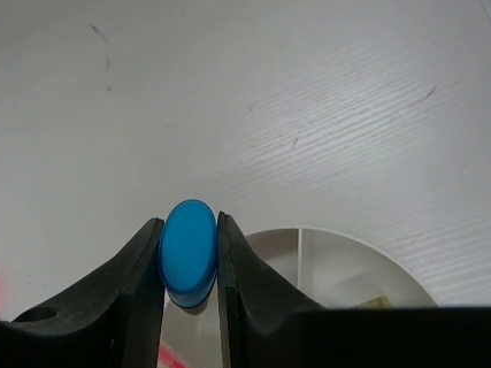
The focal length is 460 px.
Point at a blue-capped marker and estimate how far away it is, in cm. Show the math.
Position in the image: (189, 251)
Edges: (158, 254), (216, 254)
Span in pixels = 216 − 158 = 58 px
Physical span ≈ 1.4 cm
Depth = focal length × physical span / span in pixels = 460 × 1.4 / 58 = 11.1 cm
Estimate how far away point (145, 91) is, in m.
0.355
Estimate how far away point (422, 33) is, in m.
0.300
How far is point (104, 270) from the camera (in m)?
0.097
